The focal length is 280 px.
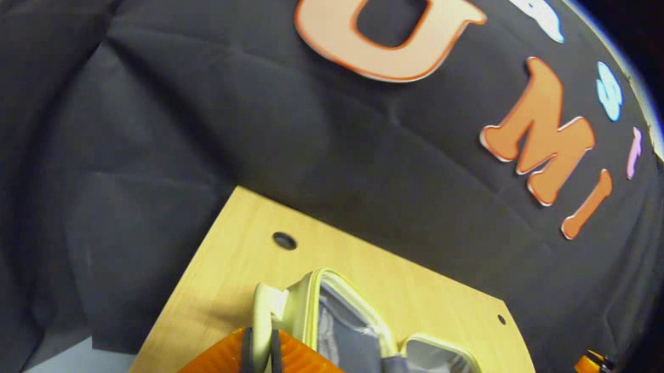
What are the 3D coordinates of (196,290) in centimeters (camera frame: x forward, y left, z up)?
(33.2, 19.2, -17.2)

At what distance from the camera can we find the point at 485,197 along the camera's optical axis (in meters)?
0.65

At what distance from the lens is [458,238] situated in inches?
28.36

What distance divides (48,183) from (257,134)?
0.50 meters

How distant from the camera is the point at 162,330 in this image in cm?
24.0

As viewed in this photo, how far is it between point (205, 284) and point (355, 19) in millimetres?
602

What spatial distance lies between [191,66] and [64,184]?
415 mm

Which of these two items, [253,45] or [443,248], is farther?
[443,248]

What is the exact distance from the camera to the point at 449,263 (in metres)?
0.77

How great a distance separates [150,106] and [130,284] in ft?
1.85

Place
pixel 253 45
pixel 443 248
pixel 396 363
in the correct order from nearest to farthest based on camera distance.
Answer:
pixel 396 363 < pixel 253 45 < pixel 443 248

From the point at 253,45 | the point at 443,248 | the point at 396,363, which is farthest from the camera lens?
the point at 443,248

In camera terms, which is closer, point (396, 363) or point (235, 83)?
point (396, 363)

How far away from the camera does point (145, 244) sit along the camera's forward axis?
1.833 feet

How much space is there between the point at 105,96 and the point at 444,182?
0.80 m

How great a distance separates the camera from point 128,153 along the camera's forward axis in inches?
18.84

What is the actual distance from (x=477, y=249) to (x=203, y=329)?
2.561 ft

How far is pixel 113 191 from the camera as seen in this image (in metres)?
0.48

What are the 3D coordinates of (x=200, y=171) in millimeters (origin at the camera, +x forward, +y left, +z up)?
(599, 312, 47)

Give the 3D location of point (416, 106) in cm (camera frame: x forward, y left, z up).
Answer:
(54.7, -18.9, 19.3)

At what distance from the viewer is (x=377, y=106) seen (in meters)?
0.55

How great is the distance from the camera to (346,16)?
438 millimetres
